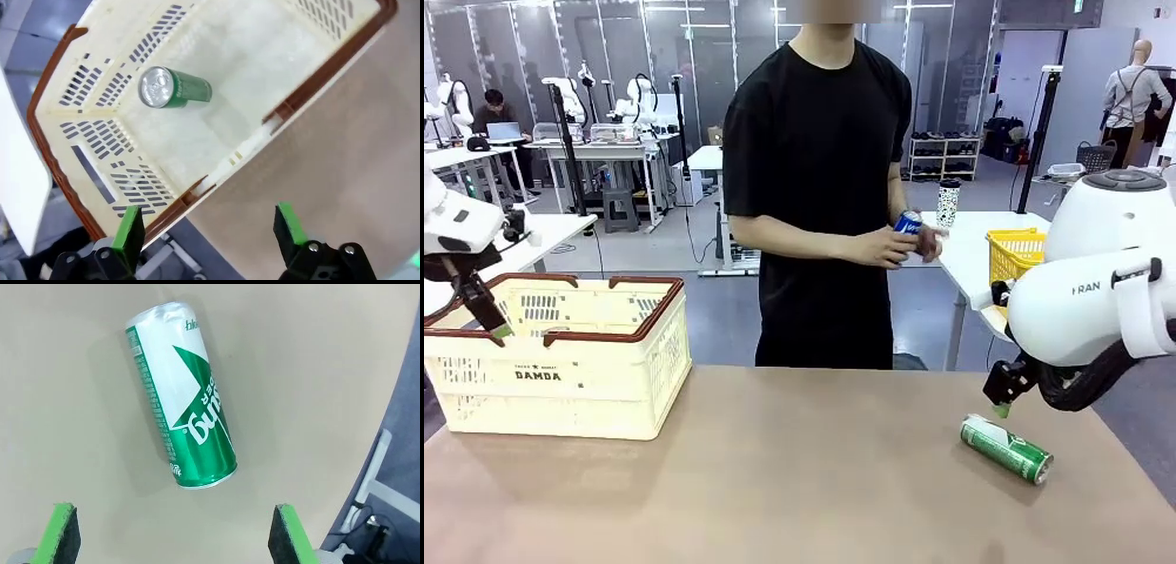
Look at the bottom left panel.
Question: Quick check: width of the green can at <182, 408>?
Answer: The green can at <182, 408> has a width of 1.9 in.

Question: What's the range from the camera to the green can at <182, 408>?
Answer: From the viewpoint of this photo, the green can at <182, 408> is 9.3 in away.

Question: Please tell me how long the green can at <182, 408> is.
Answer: The estimated length of the green can at <182, 408> is 5.4 in.

